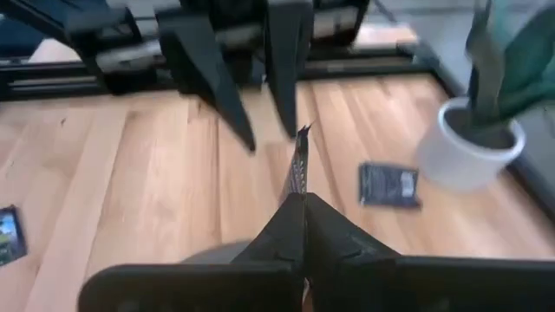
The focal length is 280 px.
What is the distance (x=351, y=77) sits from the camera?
501mm

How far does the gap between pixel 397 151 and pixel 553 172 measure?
0.196 metres

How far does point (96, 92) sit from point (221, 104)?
399 millimetres

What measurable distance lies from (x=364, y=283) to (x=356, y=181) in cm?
32.6

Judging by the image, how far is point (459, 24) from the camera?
8.159ft

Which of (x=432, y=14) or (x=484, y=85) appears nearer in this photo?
(x=484, y=85)

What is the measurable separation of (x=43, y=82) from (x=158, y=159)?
0.833ft

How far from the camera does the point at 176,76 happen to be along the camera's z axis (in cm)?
17.3

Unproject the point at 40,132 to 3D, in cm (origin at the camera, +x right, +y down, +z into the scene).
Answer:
(-33.6, -3.7, 39.8)

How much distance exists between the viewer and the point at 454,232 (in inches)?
12.76

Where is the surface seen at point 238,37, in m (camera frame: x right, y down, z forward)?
(-0.024, -0.077, 0.181)

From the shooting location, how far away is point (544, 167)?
0.369 metres

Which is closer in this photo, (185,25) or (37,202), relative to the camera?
(185,25)

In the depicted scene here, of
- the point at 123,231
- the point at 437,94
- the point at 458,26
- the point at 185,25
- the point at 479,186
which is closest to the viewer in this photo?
the point at 185,25

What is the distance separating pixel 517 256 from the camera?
309 millimetres

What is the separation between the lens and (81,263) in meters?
0.289

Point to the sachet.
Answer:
(299, 161)

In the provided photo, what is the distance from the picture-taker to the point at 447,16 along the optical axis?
2590 mm
